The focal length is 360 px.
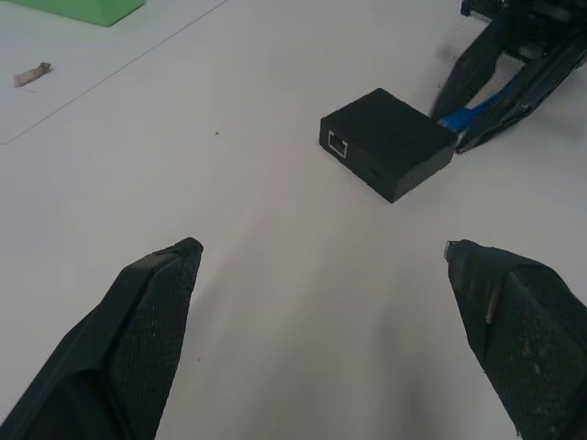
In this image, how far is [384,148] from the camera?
0.600 feet

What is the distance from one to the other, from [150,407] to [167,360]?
10 mm

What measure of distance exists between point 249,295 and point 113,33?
0.933 feet

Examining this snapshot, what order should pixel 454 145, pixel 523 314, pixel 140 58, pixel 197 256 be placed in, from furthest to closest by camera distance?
pixel 140 58
pixel 454 145
pixel 197 256
pixel 523 314

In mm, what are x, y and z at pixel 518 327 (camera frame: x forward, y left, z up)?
(69, -43, -20)

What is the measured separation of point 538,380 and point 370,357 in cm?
7.6

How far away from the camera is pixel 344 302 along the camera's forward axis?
0.15 m

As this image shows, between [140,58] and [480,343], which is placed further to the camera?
[140,58]

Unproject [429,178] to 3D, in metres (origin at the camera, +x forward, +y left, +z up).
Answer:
(0.192, -0.072, 0.023)

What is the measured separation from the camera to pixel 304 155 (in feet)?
0.68

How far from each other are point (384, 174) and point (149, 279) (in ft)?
0.44

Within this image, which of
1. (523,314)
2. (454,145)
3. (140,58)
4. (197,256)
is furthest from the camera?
(140,58)

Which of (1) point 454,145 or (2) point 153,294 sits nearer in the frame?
(2) point 153,294

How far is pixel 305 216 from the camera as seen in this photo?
0.18m

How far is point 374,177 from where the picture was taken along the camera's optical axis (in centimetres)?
18.5

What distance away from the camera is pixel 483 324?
7.9 centimetres

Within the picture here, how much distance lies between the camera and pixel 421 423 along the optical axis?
4.63 inches

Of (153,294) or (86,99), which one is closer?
(153,294)

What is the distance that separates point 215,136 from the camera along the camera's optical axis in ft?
0.71

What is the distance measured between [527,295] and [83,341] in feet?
0.26

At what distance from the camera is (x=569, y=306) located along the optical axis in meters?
0.06

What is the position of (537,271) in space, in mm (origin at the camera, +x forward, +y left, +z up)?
(71, -48, -10)

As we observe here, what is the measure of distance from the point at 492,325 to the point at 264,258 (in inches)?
4.12
